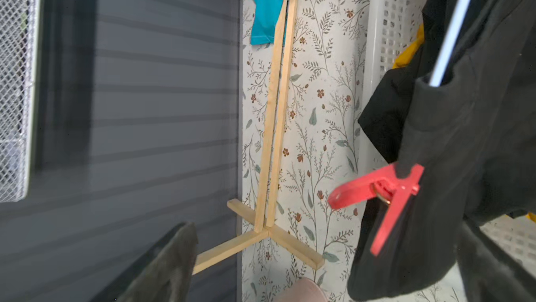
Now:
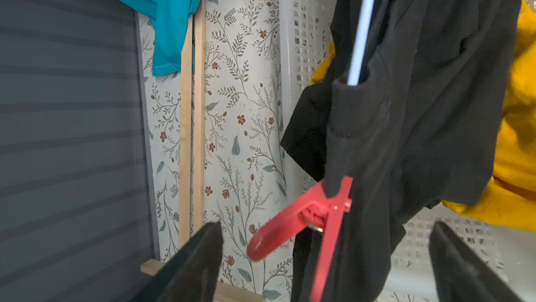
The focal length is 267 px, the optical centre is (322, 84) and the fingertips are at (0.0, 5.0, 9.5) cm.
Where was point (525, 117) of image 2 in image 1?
out of view
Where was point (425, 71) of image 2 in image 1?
[529, 76]
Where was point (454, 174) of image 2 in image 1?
out of view
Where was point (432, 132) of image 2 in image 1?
[528, 137]
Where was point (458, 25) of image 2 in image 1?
out of view
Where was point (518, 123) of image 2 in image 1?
out of view
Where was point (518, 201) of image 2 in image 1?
out of view
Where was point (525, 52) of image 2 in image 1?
out of view
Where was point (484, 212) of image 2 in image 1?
out of view
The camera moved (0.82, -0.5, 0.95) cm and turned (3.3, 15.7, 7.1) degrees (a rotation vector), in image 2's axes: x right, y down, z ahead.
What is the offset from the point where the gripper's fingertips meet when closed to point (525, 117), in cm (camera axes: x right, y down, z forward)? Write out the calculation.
In image 1: out of view, so can't triangulate
Estimated depth ≈ 22.6 cm
Right of the camera = (x - centre x) · depth / focal length = (525 - 322) · 22.6 / 267 = 17.2 cm
Down from the camera = (y - centre y) · depth / focal length = (117 - 84) · 22.6 / 267 = 2.8 cm
Offset = (right, down, depth) - fingertips = (17.2, 2.8, 22.6) - (0.0, 5.0, 9.5) = (17.2, -2.2, 13.1) cm
Between the fingers? no
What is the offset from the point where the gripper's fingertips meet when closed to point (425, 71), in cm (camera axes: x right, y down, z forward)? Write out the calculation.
In image 1: (529, 76)
Lens distortion: small
Corrected for the turn = (529, 76) rotated by (-3.3, -15.7, -7.1) degrees = (429, 74)
Shift in x = 429 - 425 = 4 px, too small to triangulate
Estimated depth ≈ 23.4 cm
Right of the camera = (x - centre x) · depth / focal length = (425 - 322) · 23.4 / 267 = 9.0 cm
Down from the camera = (y - centre y) · depth / focal length = (71 - 84) · 23.4 / 267 = -1.1 cm
Offset = (right, down, depth) - fingertips = (9.0, -1.1, 23.4) - (0.0, 5.0, 9.5) = (9.0, -6.1, 13.9) cm
Between the fingers? no
